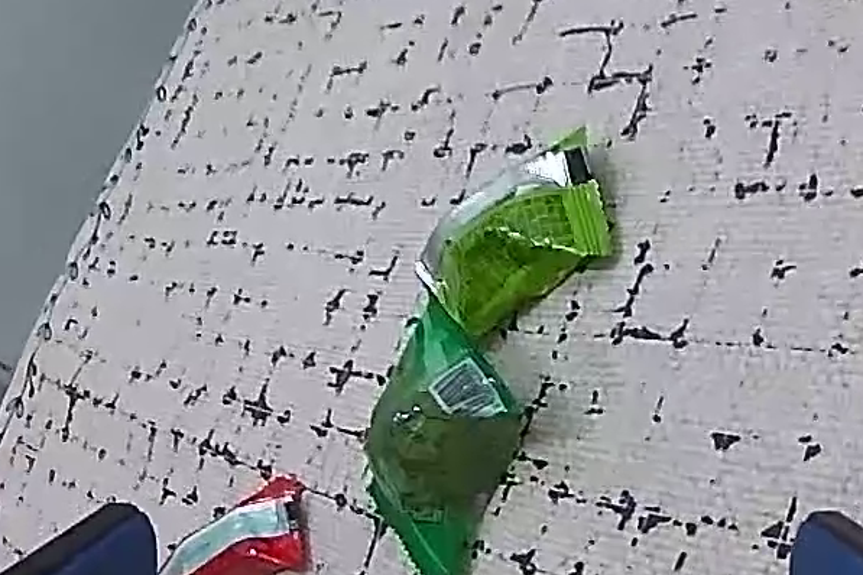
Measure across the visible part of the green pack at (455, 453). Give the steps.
Real span: about 3.7 cm
Edges: (372, 420), (505, 473)
Span in the image = sqrt((505 - 372)^2 + (473 - 420)^2) = 143 px
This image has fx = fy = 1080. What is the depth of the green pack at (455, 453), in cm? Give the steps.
Distance from the camera = focal length * real span / span in the image = 1080 * 3.7 / 143 = 27.9 cm
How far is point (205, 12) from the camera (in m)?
0.582
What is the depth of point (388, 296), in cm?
35.0
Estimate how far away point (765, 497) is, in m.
0.211
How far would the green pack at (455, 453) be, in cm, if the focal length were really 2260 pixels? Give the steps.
Distance from the camera = focal length * real span / span in the image = 2260 * 3.7 / 143 = 58.5 cm
